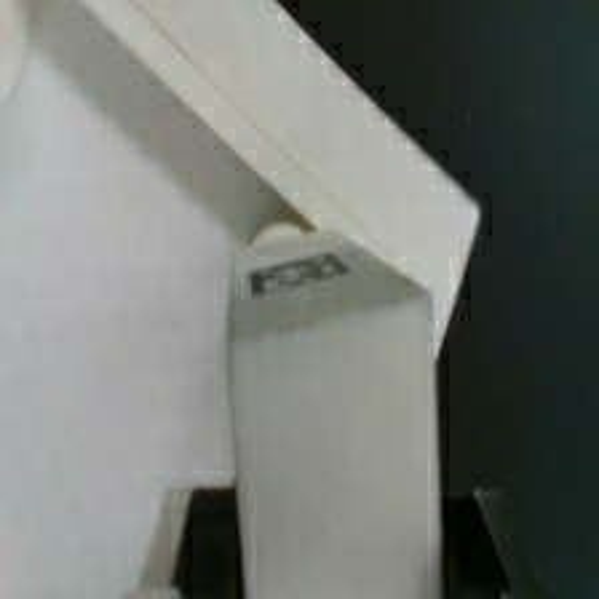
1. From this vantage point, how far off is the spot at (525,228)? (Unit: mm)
It's about 163 mm away.
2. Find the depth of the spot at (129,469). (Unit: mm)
Approximately 155 mm.
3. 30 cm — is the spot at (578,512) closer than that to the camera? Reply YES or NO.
YES
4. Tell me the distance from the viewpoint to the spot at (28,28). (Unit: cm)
13.9 cm from the camera.
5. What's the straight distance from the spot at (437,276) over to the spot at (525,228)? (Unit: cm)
About 5.4 cm, straight-line.
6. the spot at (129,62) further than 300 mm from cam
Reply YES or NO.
NO
